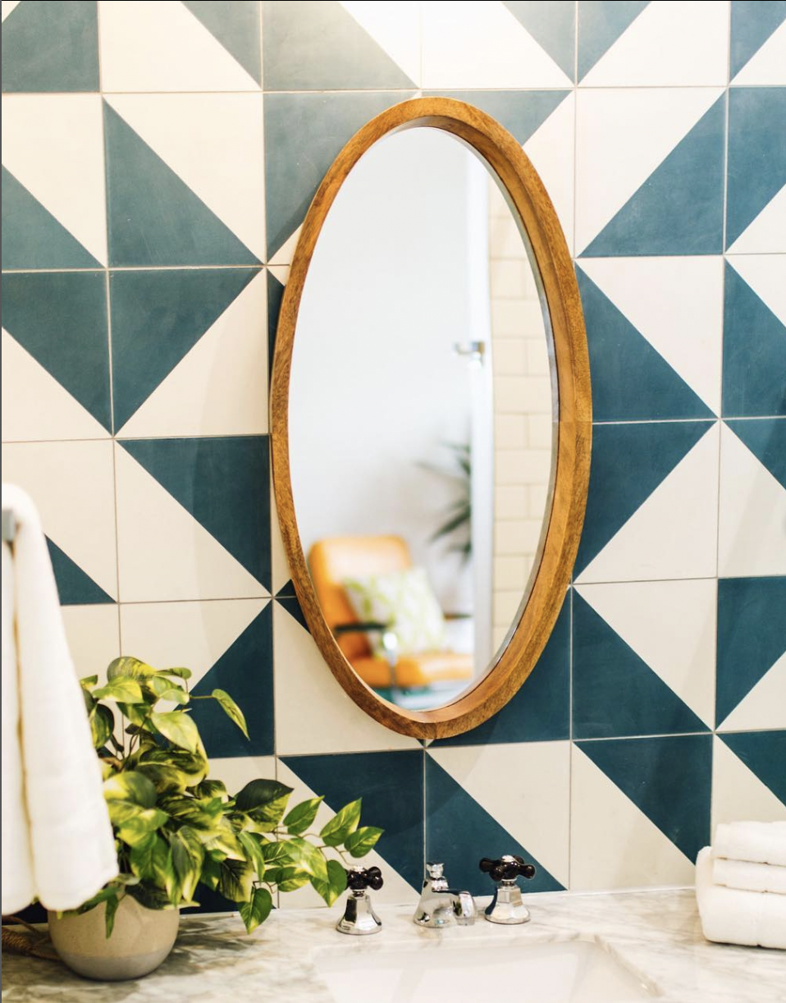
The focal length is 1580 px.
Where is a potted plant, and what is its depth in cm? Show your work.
Location: (188, 828)
Opposite edges: (143, 663), (248, 931)
Span in the image = √((248 − 143)² + (931 − 663)²) = 288 px
Actual span ≈ 32.6 cm
Distance = focal length × actual span ÷ span in the image = 1580 × 32.6 ÷ 288 = 178.8 cm
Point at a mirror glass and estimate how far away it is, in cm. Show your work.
Location: (421, 420)
Opposite edges: (421, 127), (421, 709)
Span in the image = 709 − 127 = 582 px
Actual span ≈ 72.5 cm
Distance = focal length × actual span ÷ span in the image = 1580 × 72.5 ÷ 582 = 196.8 cm
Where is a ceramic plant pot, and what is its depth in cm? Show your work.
Location: (123, 943)
Opposite edges: (54, 945), (176, 935)
Span in the image = √((176 − 54)² + (945 − 935)²) = 122 px
Actual span ≈ 14.0 cm
Distance = focal length × actual span ÷ span in the image = 1580 × 14.0 ÷ 122 = 181.3 cm
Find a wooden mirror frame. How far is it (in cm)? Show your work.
Location: (567, 419)
Opposite edges: (456, 103), (461, 730)
Span in the image = √((461 − 456)² + (730 − 103)²) = 627 px
Actual span ≈ 79.0 cm
Distance = focal length × actual span ÷ span in the image = 1580 × 79.0 ÷ 627 = 199.1 cm
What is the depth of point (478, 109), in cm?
195.5
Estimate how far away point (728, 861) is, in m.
1.912
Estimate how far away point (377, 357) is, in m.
1.963
